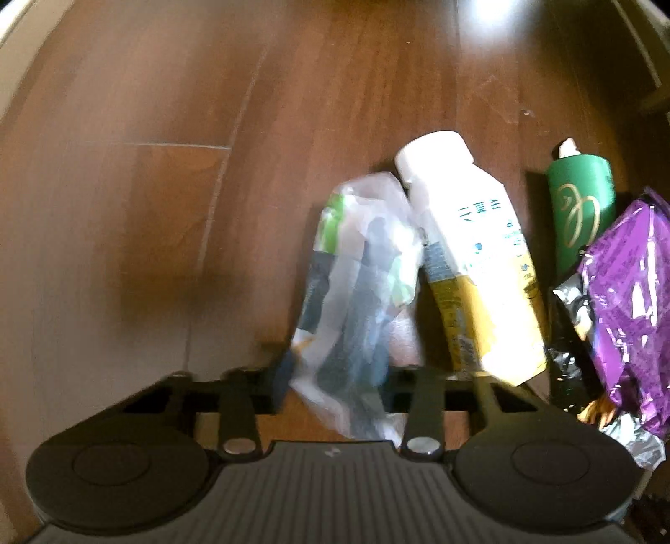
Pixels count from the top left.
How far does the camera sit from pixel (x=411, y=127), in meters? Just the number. 0.167
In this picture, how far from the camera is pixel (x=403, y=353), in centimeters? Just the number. 16.2
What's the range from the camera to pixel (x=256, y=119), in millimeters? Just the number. 166
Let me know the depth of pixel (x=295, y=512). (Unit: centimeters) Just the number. 4.2
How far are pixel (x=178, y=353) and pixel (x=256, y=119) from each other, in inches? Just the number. 5.7
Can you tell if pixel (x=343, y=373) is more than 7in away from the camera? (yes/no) No
